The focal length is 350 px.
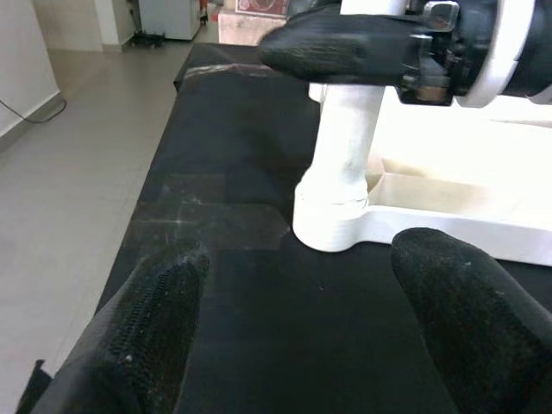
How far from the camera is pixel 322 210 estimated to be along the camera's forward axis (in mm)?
255

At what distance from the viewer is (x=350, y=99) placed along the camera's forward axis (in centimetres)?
21.6

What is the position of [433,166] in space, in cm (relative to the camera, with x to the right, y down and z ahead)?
(17.9, -4.8, 40.3)

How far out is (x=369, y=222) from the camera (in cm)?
26.9

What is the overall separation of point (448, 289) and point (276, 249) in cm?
20.7

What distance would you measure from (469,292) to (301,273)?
0.19 meters

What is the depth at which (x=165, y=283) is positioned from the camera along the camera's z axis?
75mm

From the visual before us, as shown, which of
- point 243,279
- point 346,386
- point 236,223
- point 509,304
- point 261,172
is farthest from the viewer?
point 261,172

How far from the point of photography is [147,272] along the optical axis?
76 mm

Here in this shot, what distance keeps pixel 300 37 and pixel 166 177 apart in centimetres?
22.7

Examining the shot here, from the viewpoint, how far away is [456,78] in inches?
6.50

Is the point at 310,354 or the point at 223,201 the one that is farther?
the point at 223,201

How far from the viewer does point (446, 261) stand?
0.08 m

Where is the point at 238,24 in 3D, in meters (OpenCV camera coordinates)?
(-0.126, -0.592, 1.131)

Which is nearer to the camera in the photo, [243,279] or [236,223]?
[243,279]

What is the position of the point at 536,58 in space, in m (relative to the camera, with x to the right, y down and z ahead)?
(0.111, -0.064, 0.150)

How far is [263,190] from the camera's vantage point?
343 millimetres

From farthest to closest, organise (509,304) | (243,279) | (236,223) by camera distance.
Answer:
(236,223) > (243,279) > (509,304)

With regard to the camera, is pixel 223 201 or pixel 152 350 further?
pixel 223 201

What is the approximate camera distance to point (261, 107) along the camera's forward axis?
0.51 meters

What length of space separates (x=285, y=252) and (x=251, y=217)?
50 millimetres

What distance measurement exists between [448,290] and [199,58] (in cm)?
69.6
